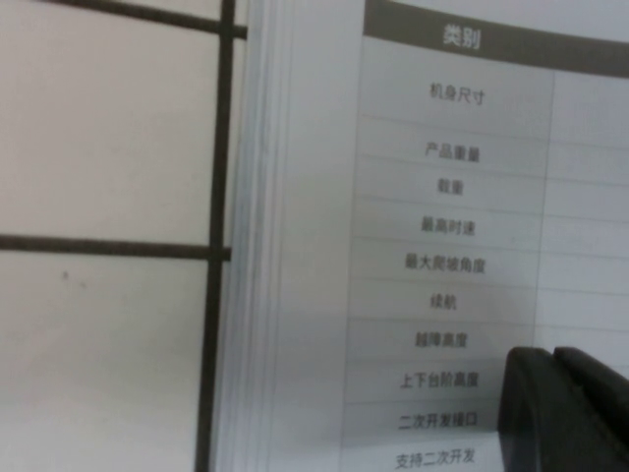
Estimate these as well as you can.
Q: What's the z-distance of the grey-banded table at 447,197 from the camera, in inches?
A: Roughly 5.5 inches.
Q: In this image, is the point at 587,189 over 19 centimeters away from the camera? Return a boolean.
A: false
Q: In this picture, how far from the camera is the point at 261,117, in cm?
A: That's 13.0 centimeters.
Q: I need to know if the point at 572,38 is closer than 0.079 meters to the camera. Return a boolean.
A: false
